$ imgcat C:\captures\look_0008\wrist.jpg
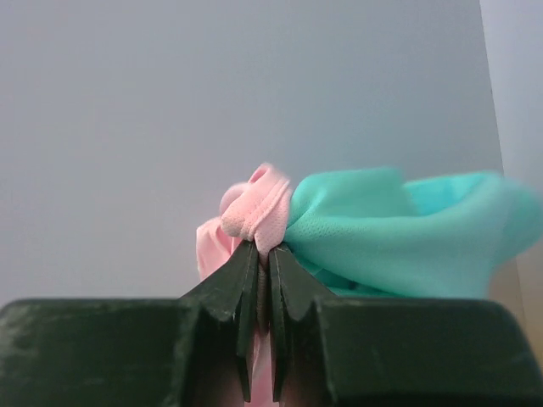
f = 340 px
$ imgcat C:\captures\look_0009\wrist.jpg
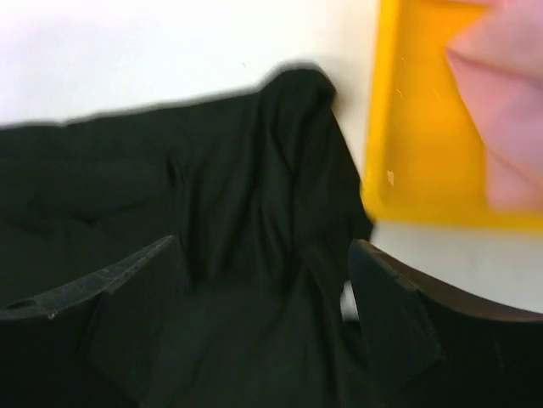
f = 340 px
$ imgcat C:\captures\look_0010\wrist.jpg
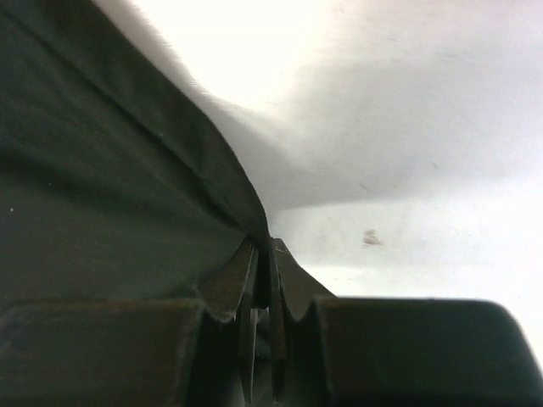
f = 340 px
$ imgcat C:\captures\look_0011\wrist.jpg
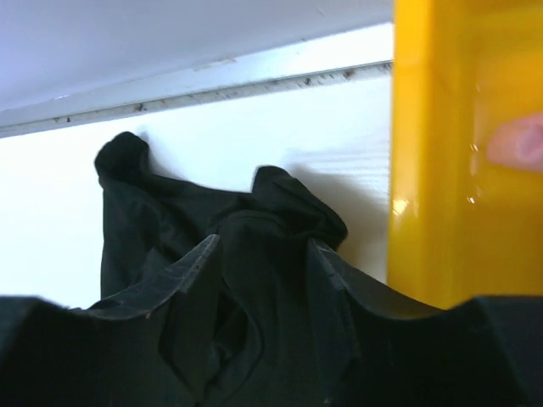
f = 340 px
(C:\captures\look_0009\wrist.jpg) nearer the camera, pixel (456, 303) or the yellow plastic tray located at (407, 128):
Pixel (456, 303)
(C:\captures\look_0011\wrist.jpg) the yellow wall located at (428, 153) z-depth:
11.1 centimeters
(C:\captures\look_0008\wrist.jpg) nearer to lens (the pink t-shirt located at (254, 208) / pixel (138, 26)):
The pink t-shirt located at (254, 208)
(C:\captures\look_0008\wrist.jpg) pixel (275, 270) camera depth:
10.3 centimeters
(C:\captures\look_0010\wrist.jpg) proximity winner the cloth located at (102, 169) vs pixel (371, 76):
Pixel (371, 76)
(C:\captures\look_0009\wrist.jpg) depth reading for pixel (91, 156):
35.1 centimeters
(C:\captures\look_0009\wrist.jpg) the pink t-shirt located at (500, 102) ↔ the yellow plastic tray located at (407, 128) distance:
6.3 centimeters
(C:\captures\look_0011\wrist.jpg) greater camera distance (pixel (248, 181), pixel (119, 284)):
Pixel (119, 284)
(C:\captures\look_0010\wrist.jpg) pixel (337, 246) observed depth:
18.1 centimeters
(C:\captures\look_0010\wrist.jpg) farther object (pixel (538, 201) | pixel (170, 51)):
Pixel (538, 201)
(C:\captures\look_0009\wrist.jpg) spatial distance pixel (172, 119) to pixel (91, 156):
10.3 centimeters
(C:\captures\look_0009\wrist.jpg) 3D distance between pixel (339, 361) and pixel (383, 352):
21.8 centimeters
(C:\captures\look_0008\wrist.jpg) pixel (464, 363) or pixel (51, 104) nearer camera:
Pixel (464, 363)
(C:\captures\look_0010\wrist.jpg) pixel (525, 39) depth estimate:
12.0 centimeters
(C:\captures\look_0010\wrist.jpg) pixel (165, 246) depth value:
17.8 centimeters
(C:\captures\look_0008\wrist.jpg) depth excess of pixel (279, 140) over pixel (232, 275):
27.0 centimeters
